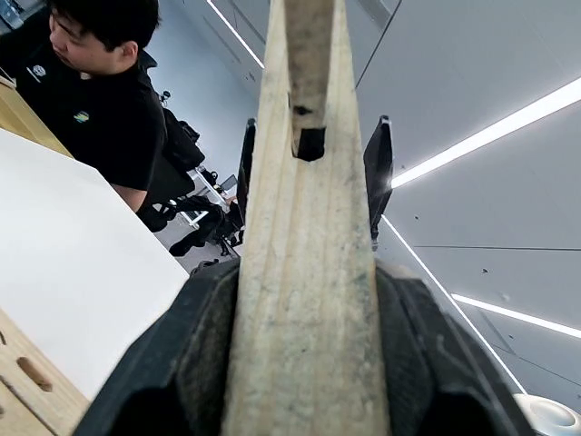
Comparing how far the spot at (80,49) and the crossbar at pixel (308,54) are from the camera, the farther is the spot at (80,49).
